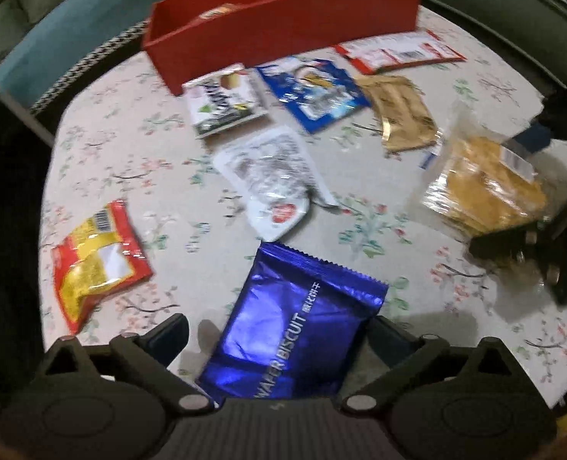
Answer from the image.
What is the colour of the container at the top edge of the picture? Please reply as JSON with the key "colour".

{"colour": "red"}

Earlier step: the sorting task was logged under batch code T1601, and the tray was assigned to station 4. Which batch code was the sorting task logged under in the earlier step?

Batch code T1601

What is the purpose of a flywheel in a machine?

A flywheel stores rotational energy and helps to keep the machine's speed steady.

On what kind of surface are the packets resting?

The packets are resting on a pale surface with a small floral pattern.

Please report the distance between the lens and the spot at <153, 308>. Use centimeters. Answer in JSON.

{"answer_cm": 17.0}

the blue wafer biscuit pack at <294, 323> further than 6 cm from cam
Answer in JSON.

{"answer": true}

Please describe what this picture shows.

A black gripper is positioned at a blue packet on a floral-patterned surface, with several other small packets, a red container and another dark gripper nearby.

